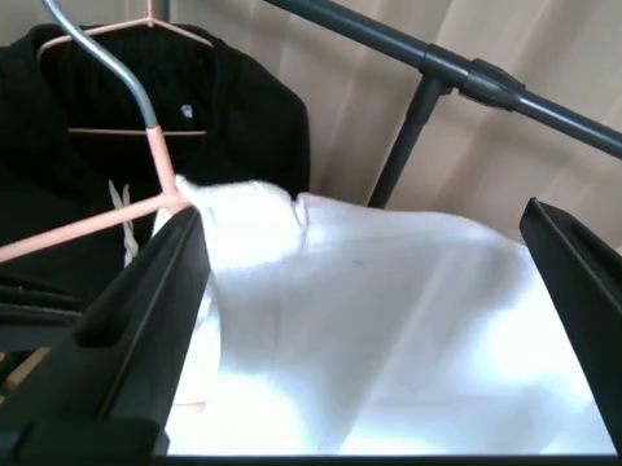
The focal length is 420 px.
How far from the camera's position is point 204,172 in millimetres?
615

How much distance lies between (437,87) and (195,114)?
32.3cm

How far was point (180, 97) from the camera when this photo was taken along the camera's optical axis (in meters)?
0.52

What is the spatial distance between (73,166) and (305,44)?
0.34 m

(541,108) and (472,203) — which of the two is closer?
(541,108)

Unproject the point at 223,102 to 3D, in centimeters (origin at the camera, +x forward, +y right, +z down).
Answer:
(55.0, -11.3, -17.0)

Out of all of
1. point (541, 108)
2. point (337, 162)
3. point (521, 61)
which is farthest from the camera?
point (337, 162)

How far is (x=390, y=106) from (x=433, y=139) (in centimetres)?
7.8

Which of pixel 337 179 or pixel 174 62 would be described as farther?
pixel 337 179

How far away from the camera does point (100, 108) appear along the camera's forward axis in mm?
519

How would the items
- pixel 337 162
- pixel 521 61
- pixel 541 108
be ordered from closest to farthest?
pixel 541 108
pixel 521 61
pixel 337 162

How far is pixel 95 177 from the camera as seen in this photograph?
0.53 metres

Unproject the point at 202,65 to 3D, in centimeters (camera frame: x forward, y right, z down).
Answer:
(51.4, -13.0, -20.4)

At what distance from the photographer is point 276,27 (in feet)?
1.92

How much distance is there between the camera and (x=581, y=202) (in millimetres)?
540

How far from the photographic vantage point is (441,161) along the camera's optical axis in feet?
2.00

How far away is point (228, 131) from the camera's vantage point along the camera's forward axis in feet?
1.94

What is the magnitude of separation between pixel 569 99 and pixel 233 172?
45.7 cm

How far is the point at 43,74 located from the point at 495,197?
584mm

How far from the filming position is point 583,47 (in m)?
0.44

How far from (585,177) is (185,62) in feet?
1.72

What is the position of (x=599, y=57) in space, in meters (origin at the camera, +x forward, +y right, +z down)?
(0.439, 0.323, -0.197)

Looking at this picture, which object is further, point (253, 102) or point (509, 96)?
point (253, 102)
